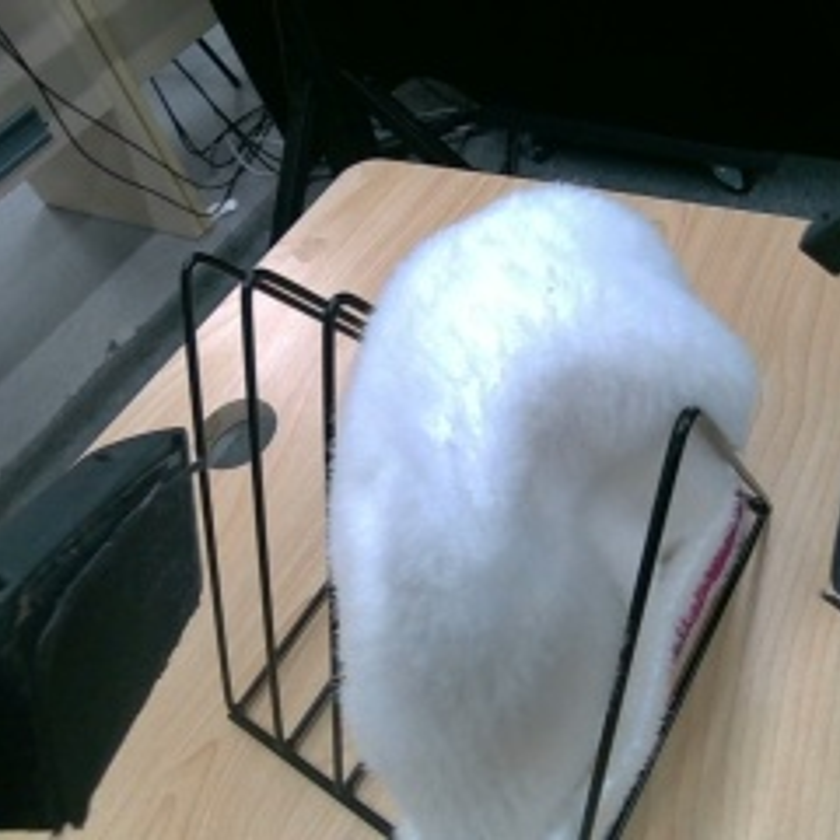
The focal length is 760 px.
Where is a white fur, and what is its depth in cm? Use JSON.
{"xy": [544, 348], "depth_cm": 13.5}
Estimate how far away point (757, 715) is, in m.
0.28
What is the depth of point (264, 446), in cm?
41.6
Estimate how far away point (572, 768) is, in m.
0.19
